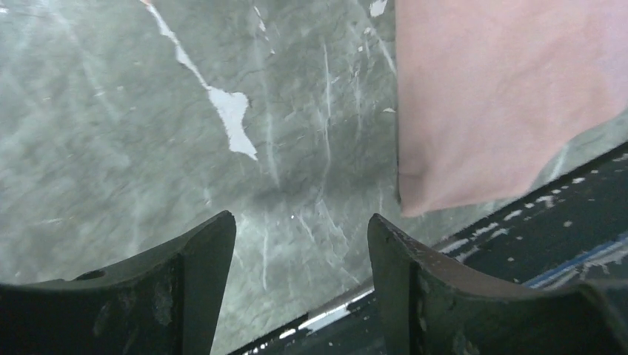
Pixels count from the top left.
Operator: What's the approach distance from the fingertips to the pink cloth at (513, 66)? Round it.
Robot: Still 6 cm.
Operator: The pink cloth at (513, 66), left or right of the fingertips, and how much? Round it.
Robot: 11 cm right, roughly.
